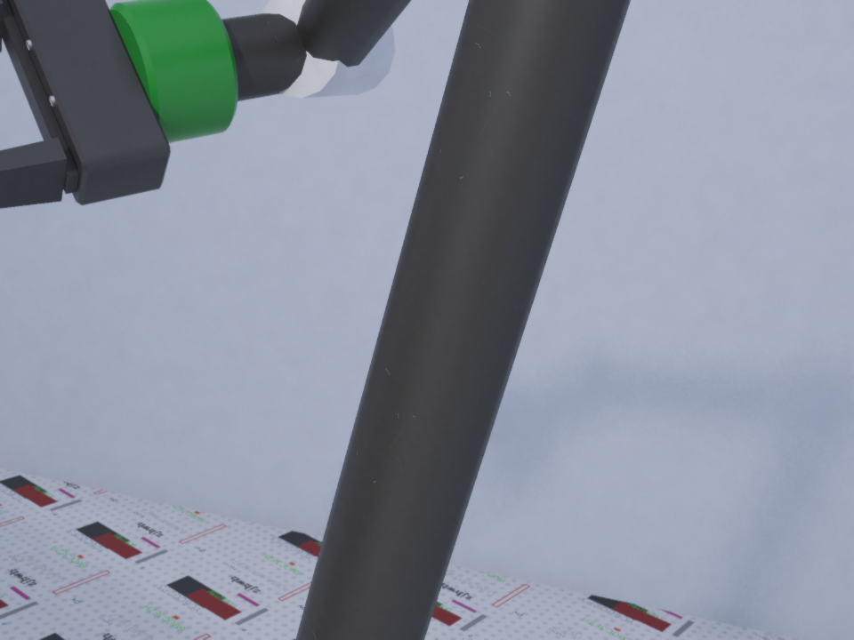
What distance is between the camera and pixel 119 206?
2.505m

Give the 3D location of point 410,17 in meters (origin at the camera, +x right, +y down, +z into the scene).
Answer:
(-0.034, -0.623, 2.234)

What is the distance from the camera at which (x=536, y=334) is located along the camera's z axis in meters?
2.340

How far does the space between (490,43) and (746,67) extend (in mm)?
1948

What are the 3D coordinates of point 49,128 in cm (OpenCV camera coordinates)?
(-18.2, -9.2, 52.3)

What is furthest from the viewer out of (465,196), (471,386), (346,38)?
(346,38)

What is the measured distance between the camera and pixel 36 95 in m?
0.529

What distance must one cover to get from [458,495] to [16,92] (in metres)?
2.418

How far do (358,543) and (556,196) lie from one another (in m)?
0.129

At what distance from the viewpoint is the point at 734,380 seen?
7.419 feet

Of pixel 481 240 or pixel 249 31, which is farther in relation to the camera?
pixel 249 31

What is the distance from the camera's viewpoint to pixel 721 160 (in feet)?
7.076

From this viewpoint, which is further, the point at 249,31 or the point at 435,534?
the point at 249,31

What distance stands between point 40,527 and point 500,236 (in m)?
2.428

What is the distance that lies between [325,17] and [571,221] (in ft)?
5.746

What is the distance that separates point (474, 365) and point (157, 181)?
0.281 metres

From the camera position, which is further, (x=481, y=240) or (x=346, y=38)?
(x=346, y=38)

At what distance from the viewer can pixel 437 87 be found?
2258 mm

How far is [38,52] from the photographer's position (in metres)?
0.527

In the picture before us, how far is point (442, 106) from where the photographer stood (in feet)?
1.042

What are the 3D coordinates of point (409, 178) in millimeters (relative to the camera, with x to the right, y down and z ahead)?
(-37, -303, 2321)

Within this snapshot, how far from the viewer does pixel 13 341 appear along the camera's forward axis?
8.752 feet

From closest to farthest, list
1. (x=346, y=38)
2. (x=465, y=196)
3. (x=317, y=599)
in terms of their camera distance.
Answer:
(x=465, y=196) < (x=317, y=599) < (x=346, y=38)
